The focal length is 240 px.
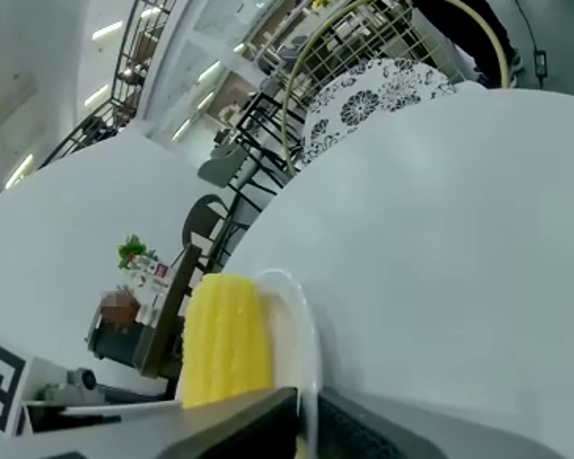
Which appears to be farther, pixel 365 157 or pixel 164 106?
pixel 164 106

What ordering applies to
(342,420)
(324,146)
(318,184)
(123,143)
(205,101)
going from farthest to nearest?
1. (205,101)
2. (123,143)
3. (324,146)
4. (318,184)
5. (342,420)

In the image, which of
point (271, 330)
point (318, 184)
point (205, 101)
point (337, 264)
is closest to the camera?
point (271, 330)

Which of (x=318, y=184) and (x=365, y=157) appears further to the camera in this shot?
(x=318, y=184)

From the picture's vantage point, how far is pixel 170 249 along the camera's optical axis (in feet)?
8.788

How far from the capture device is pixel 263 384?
11.4cm

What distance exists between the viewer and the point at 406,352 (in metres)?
0.087

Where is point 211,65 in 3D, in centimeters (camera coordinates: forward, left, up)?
(409.3, 141.9, 308.3)

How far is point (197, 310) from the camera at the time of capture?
0.139 meters

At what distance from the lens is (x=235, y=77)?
4162 mm

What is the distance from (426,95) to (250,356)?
23.13 inches

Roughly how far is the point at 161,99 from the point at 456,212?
18.892ft

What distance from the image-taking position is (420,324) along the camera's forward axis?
8.9cm

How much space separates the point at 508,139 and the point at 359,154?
12.0 cm

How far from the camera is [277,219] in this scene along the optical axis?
277 millimetres

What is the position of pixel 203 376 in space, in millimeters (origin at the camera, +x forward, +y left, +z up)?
(117, 50, -82)

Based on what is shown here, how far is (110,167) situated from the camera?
110.97 inches

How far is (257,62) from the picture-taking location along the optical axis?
3.851 metres

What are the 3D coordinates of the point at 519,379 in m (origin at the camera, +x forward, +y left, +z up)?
(0.046, -0.077, -0.046)

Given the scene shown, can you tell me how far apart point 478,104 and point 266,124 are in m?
2.944

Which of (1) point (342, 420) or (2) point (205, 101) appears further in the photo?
(2) point (205, 101)

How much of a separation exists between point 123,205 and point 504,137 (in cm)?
329.4

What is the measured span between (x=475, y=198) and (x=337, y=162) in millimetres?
144
